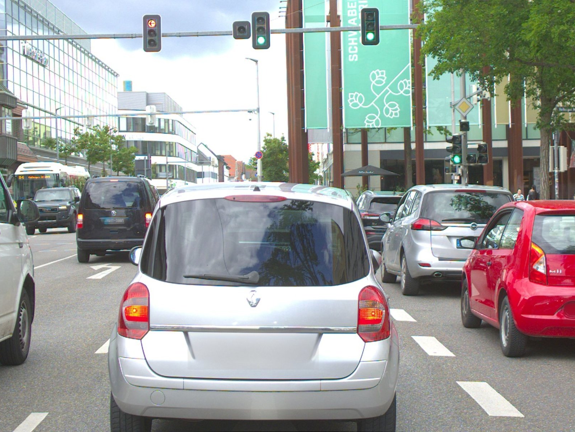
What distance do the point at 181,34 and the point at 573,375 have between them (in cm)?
2582

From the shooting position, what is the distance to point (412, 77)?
213 feet

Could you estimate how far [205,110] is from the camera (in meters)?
65.2

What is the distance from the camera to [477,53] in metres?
25.8

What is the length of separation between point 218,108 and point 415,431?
2278 inches

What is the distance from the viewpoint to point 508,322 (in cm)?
1180

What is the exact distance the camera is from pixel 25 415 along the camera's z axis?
8313mm

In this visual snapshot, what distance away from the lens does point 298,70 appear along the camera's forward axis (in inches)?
2948

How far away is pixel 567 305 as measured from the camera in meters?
10.9

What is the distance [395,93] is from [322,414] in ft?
193

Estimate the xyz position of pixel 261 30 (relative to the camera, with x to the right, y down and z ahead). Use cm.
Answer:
(-74, -513, 3439)

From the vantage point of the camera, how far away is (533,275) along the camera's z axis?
36.6 ft

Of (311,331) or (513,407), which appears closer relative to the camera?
(311,331)

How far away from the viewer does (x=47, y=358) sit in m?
11.1

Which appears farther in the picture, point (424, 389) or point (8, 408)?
point (424, 389)

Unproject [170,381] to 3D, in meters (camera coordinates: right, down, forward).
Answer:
(-0.63, 0.89, 6.67)

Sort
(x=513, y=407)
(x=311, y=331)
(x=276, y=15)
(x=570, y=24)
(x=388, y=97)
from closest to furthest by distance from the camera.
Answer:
(x=311, y=331) < (x=513, y=407) < (x=570, y=24) < (x=276, y=15) < (x=388, y=97)

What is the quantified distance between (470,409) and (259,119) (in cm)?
5691

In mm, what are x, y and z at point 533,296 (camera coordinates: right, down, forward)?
(2207, 718, 11047)

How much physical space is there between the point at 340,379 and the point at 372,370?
0.18 m

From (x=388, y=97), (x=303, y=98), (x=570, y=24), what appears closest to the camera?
(x=570, y=24)

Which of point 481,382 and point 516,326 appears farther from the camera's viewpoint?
point 516,326

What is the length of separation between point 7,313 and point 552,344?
16.9 feet
